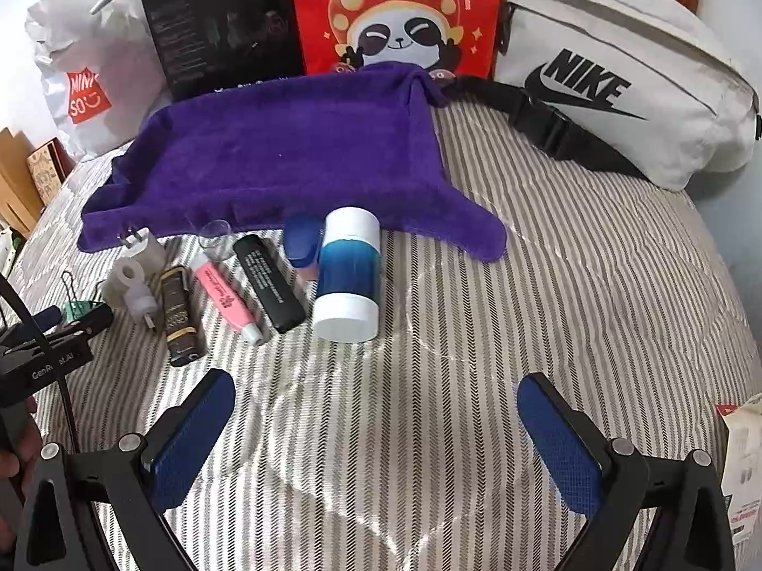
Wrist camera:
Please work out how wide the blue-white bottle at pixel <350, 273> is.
3.4 centimeters.
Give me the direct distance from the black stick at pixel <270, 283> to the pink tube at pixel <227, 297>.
3.0 centimeters.
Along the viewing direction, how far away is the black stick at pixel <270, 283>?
20.1 centimeters.
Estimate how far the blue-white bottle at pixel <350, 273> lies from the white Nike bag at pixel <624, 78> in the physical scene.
32.2 centimeters.
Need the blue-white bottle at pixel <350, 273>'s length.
8.0 centimeters.
